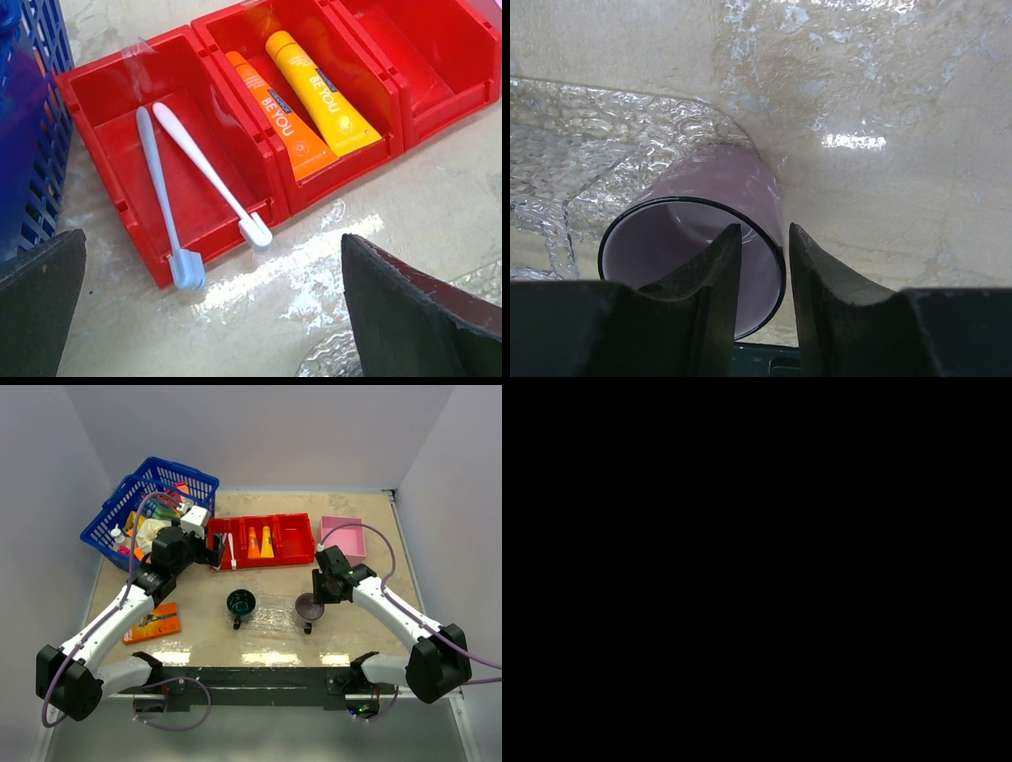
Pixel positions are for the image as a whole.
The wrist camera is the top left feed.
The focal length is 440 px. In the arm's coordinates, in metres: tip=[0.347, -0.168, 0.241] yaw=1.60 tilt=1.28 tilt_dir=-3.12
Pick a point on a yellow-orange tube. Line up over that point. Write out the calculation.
Yellow-orange tube: at (323, 105)
Spot straight below the gripper: (214, 319)
Gap right in the image ≈ 0.093 m
Gap up in the image ≈ 0.174 m
Image right, in the arm's axes = (cos(yaw), sin(yaw)) = (cos(1.60), sin(1.60)) = (-0.029, 1.000)
Image up, in the arm's axes = (-sin(yaw), cos(yaw)) = (-1.000, -0.029)
Move = gap right × image right + gap up × image up = 0.093 × (-0.029, 1.000) + 0.174 × (-1.000, -0.029) = (-0.177, 0.088) m
Target = tip + move = (0.347, -0.168) + (-0.177, 0.088) = (0.170, -0.080) m
Distance to move = √((-0.177)² + 0.088²) = 0.198 m
Lined up already (within 0.02 m)? 0.198 ≥ 0.02, so no
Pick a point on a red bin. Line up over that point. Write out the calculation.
Red bin: at (94, 83)
Spot straight below the gripper: (214, 319)
Gap right in the image ≈ -0.105 m
Gap up in the image ≈ 0.182 m
Image right, in the arm's axes = (cos(yaw), sin(yaw)) = (cos(1.60), sin(1.60)) = (-0.029, 1.000)
Image up, in the arm's axes = (-sin(yaw), cos(yaw)) = (-1.000, -0.029)
Move = gap right × image right + gap up × image up = -0.105 × (-0.029, 1.000) + 0.182 × (-1.000, -0.029) = (-0.179, -0.110) m
Target = tip + move = (0.347, -0.168) + (-0.179, -0.110) = (0.168, -0.278) m
Distance to move = √((-0.179)² + (-0.110)²) = 0.210 m
Lined up already (within 0.02 m)? 0.210 ≥ 0.02, so no
